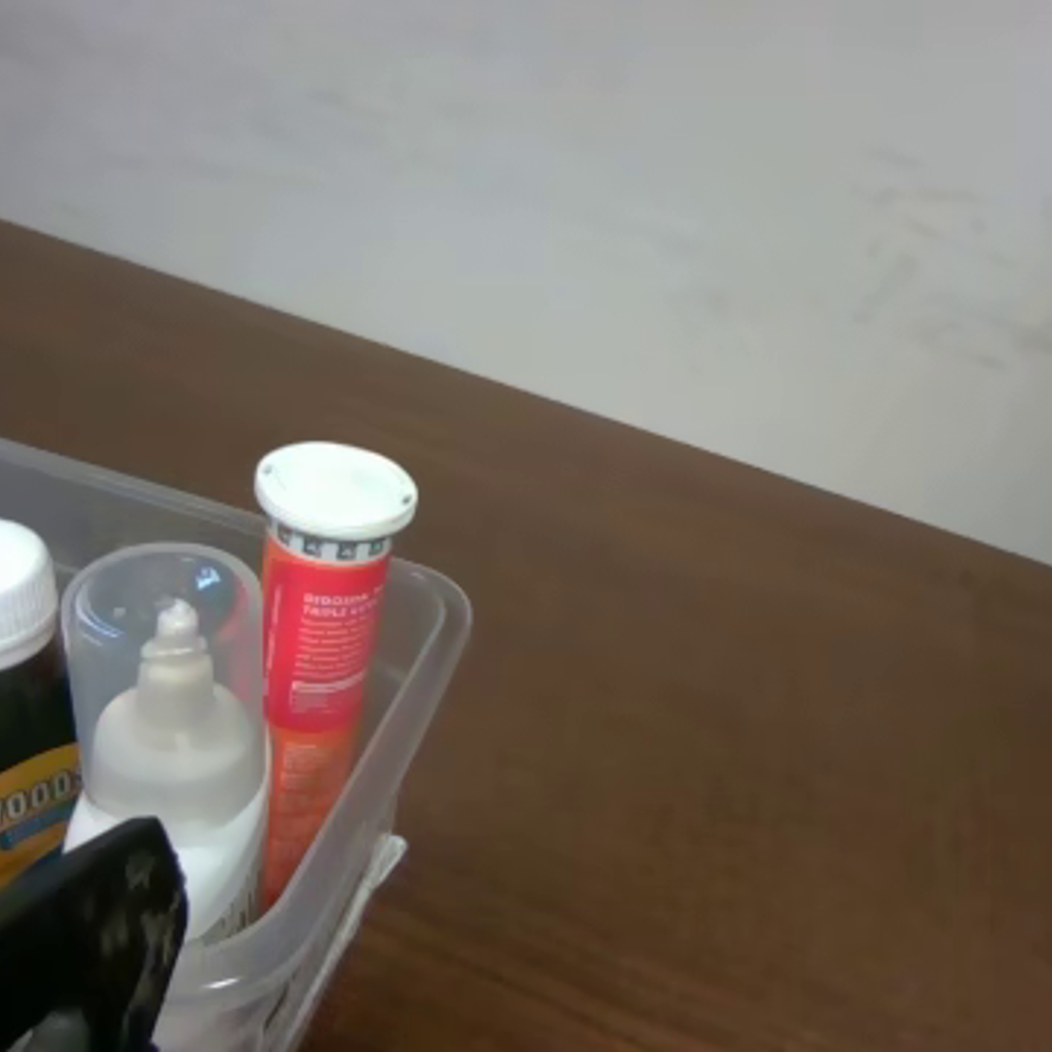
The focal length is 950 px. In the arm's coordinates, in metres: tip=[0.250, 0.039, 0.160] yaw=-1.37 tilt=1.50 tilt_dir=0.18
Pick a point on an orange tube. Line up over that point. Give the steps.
Orange tube: at (325, 629)
Spot straight below the gripper: below the picture
Gap right in the picture ~ -0.056 m
Gap up in the picture ~ 0.109 m
Picture right, in the arm's axes = (cos(yaw), sin(yaw)) = (cos(-1.37), sin(-1.37)) = (0.199, -0.980)
Picture up, in the arm's axes = (-sin(yaw), cos(yaw)) = (0.980, 0.199)
Move = gap right * picture right + gap up * picture up = -0.056 * (0.199, -0.980) + 0.109 * (0.980, 0.199) = (0.096, 0.077) m
Goal = tip + move = (0.250, 0.039) + (0.096, 0.077) = (0.346, 0.116) m
Length of the move = sqrt(0.096**2 + 0.077**2) = 0.123 m
Lined up already (within 0.02 m)? 0.123 >= 0.02, so no
